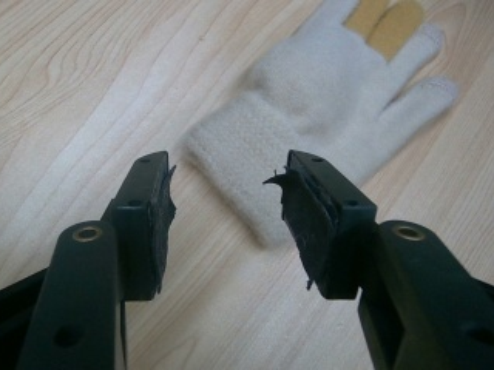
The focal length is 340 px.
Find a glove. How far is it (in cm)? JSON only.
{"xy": [320, 104], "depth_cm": 17.2}
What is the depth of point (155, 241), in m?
0.082
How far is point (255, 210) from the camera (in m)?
0.159
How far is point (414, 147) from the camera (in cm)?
20.0
